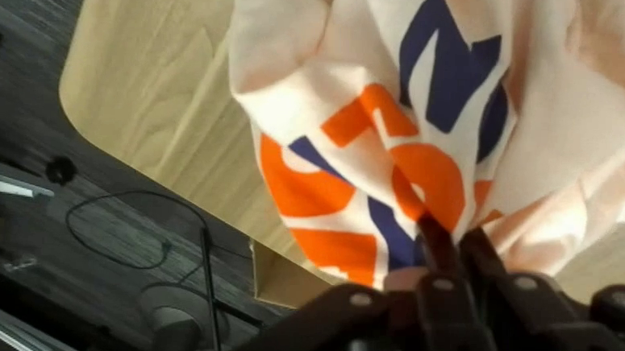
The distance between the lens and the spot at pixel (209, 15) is 45.4 cm.
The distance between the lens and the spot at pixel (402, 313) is 12.2 cm.
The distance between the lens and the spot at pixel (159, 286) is 203.4 cm.
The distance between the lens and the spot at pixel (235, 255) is 184.7 cm.
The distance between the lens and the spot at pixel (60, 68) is 157.4 cm.
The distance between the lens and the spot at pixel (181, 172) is 56.8 cm.
